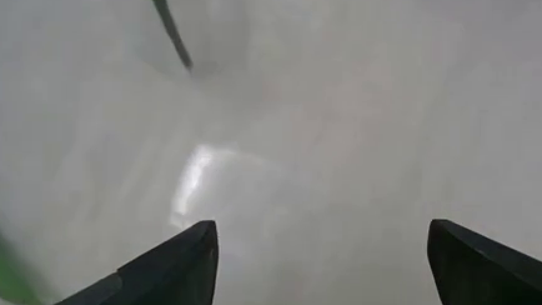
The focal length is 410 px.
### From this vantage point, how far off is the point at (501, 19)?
22.7 cm

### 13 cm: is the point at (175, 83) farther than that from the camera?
yes

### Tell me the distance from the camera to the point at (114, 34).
22.0 cm

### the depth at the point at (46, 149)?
20.5 cm

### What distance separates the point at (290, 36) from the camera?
22.2 cm

